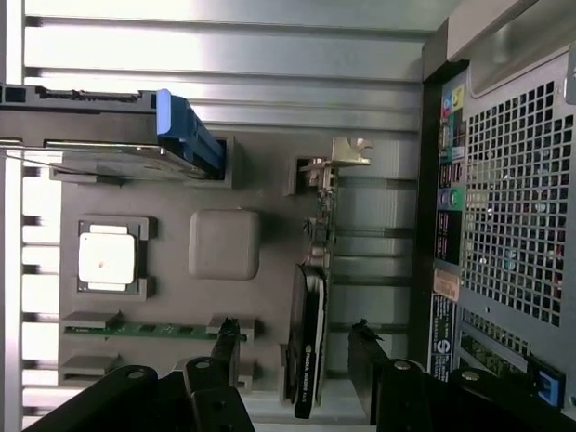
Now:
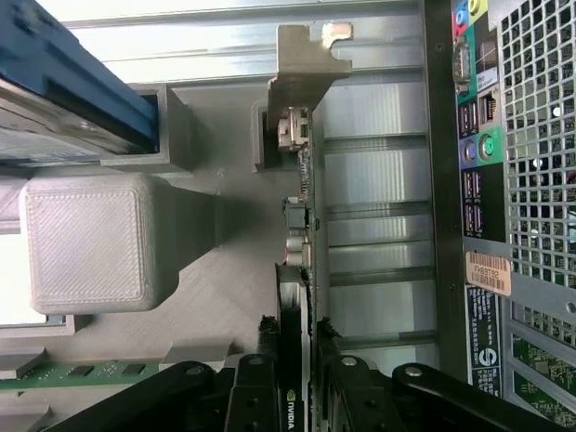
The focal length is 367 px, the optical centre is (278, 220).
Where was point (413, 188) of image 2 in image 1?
[403, 218]
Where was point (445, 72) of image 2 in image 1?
[433, 139]
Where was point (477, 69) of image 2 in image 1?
[454, 143]
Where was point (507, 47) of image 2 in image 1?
[471, 136]
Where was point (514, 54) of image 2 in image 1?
[474, 142]
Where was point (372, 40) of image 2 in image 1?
[384, 107]
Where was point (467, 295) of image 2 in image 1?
[433, 300]
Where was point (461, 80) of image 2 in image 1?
[442, 148]
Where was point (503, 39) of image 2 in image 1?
[469, 130]
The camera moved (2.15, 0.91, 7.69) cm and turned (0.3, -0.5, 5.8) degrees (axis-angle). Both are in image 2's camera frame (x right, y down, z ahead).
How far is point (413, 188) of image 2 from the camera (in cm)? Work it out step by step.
In image 1: (403, 218)
Lens distortion: small
Corrected for the turn = (403, 218) rotated by (-0.3, 0.5, -5.8) degrees = (406, 207)
Shift in y = 207 − 188 = 19 px
Pixels from centre = 207 − 220 = -13 px
Depth = (focal length × move down − pixels from centre × move ahead) / shift = (367 × 0.91 − (-13) × 7.69) / 19 = (333.97 − (-99.97)) / 19 = 433.94 / 19 = 22.8 cm
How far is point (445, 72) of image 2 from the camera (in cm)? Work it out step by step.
In image 1: (433, 139)
Lens distortion: small
Corrected for the turn = (433, 139) rotated by (-0.3, 0.5, -5.8) degrees = (428, 125)
Shift in y = 125 − 72 = 53 px
Pixels from centre = 125 − 220 = -95 px
Depth = (focal length × move down − pixels from centre × move ahead) / shift = (367 × 0.91 − (-95) × 7.69) / 53 = (333.97 − (-730.55)) / 53 = 1064.52 / 53 = 20.1 cm
